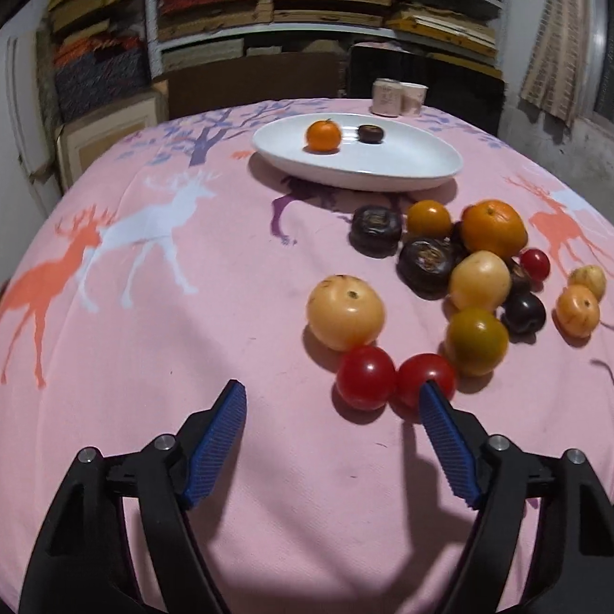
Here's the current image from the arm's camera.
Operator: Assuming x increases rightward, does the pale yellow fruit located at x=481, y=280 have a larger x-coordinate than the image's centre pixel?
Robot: yes
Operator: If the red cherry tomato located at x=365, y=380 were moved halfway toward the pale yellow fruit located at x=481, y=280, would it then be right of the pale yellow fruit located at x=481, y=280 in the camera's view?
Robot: no
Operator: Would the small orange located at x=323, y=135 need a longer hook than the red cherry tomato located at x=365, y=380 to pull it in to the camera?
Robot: yes
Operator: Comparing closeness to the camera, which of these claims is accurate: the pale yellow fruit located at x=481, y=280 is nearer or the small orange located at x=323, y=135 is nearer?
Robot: the pale yellow fruit is nearer
